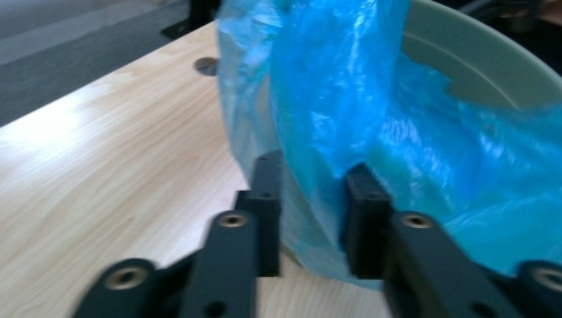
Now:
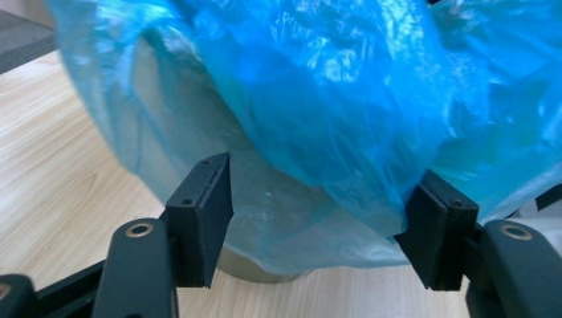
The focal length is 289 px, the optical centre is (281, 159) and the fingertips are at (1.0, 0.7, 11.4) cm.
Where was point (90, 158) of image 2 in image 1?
[194, 141]
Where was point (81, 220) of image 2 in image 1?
[186, 191]
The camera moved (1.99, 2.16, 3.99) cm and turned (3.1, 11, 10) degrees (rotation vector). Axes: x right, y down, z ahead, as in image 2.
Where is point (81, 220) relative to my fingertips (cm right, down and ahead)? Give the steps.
In image 1: (186, 191)
Lens distortion: small
Without the rotation = (186, 191) rotated by (-3.1, -11, -10) degrees = (128, 233)
Disparity in x = 128 - 81 = 47 px
Pixels from centre = 128 - 281 = -153 px
Depth = (focal length * move right - pixels from centre * move ahead) / disparity = (289 * 1.99 - (-153) * 3.99) / 47 = (575.11 - (-610.47)) / 47 = 1185.58 / 47 = 25.2 cm
Right of the camera ≈ -17.7 cm
Down from the camera ≈ 5.4 cm
From the fingertips = (right, down, depth) - fingertips = (-17.7, 5.4, 25.2) - (1.0, 0.7, 11.4) = (-18.7, 4.7, 13.8) cm
Between the fingers? no
